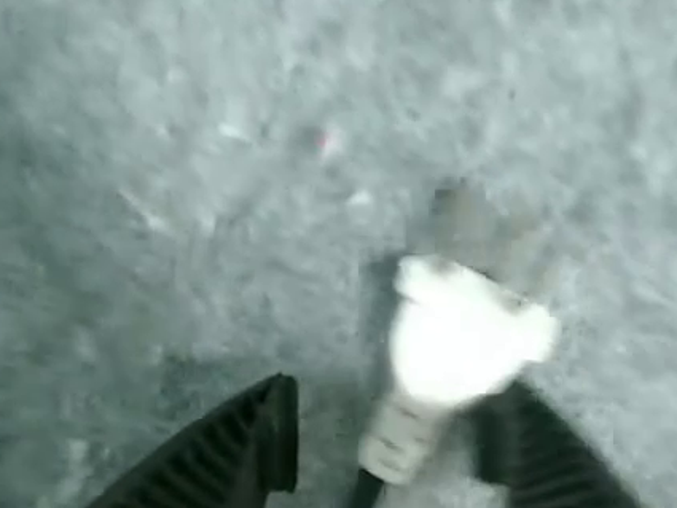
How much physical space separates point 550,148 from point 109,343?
8.6 cm

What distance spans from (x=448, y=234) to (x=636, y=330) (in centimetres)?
3.3

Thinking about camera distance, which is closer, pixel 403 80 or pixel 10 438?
pixel 403 80

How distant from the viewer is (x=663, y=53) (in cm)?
10.1

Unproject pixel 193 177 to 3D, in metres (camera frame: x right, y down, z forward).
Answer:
(-0.024, -0.013, 0.122)

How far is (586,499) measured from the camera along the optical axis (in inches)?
3.66

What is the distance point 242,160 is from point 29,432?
73 millimetres

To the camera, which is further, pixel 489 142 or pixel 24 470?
pixel 24 470

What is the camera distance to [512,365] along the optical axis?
0.357 feet

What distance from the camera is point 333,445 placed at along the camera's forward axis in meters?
0.130

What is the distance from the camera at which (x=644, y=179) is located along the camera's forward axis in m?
0.106

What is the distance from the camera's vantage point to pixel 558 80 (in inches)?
4.14

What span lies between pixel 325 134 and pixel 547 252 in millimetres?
40

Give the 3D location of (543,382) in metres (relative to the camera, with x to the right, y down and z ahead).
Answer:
(0.034, 0.021, 0.118)

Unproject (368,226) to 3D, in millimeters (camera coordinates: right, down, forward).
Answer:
(5, -4, 117)

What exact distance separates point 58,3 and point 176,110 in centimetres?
2.5

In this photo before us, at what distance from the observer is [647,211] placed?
0.107m

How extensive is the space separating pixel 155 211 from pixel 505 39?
64mm

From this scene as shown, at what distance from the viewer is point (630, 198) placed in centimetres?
10.7

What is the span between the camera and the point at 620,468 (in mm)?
120

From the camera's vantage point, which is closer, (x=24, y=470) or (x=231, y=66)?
(x=231, y=66)
